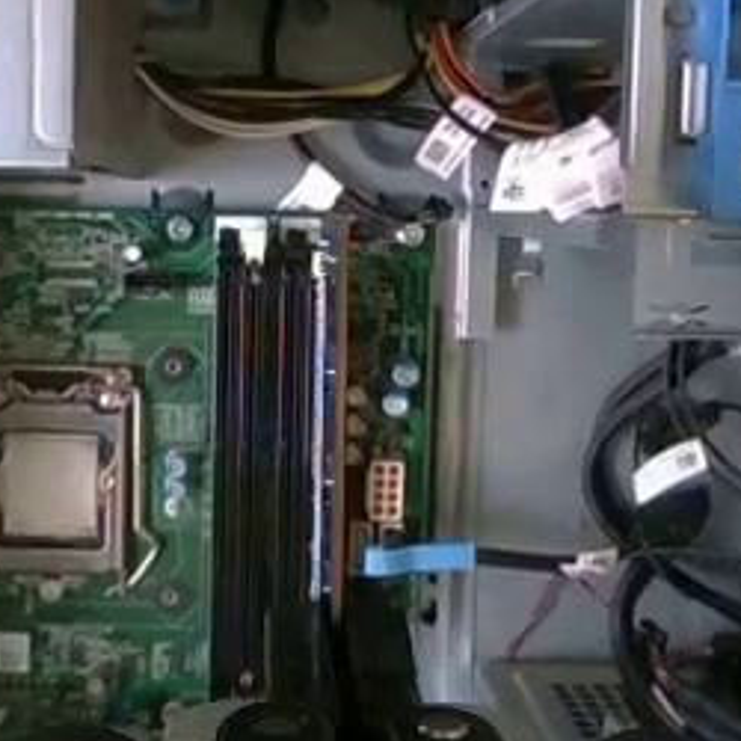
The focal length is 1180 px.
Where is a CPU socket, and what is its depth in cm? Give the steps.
Pixel: (57, 425)
Edges: (57, 366), (57, 573)
Size in the image = 573 - 366 = 207 px
Actual size ≈ 6.6 cm
Distance from the camera = focal length · actual size / size in the image = 1180 · 6.6 / 207 = 37.6 cm
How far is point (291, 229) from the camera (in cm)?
36.3
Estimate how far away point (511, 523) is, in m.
0.394
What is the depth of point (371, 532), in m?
0.366
